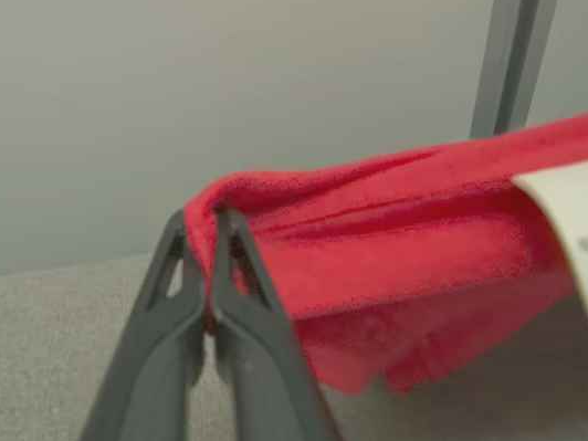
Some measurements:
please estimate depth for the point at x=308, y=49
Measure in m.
0.476
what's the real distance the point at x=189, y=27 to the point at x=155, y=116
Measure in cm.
8.7
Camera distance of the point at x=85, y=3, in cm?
40.7
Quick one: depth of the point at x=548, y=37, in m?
0.537
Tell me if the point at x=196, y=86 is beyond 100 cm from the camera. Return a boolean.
false
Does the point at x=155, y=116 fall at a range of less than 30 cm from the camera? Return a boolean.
false
